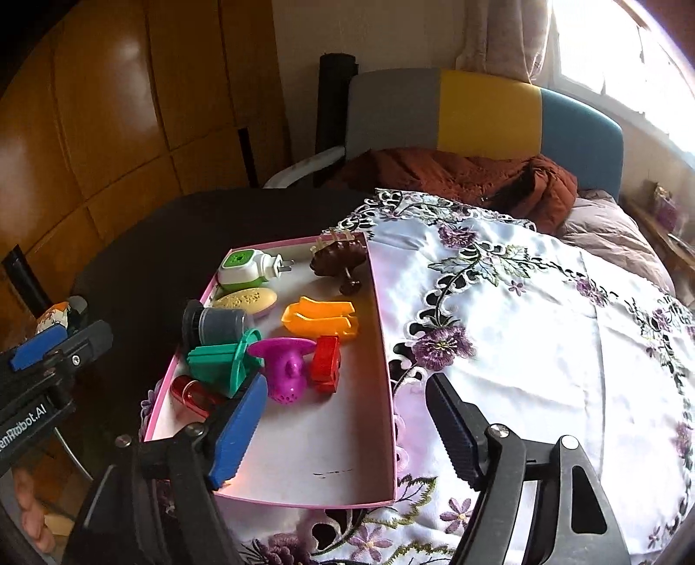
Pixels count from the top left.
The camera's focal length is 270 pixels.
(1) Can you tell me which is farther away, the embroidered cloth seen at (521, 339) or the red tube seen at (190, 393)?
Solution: embroidered cloth
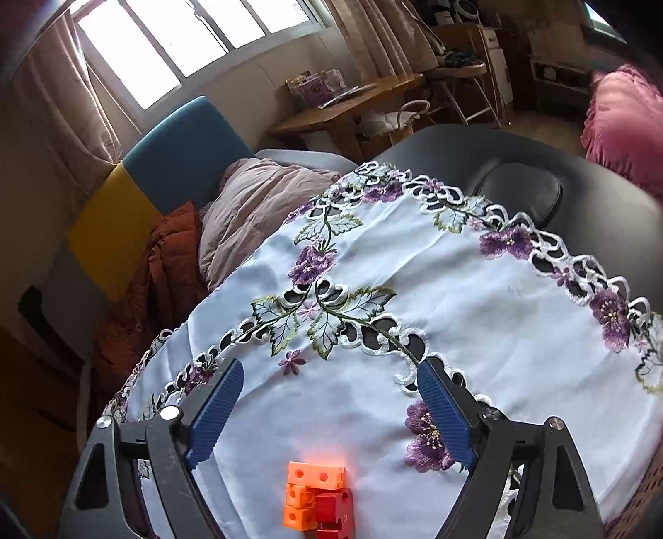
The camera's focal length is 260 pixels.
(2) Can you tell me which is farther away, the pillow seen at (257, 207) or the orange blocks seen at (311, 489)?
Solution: pillow
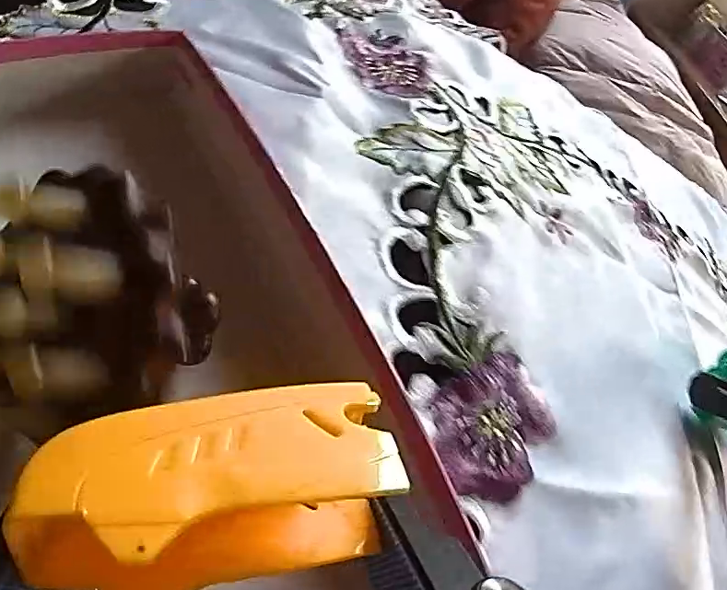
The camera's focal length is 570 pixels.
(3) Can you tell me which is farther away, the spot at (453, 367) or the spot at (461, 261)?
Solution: spot at (461, 261)
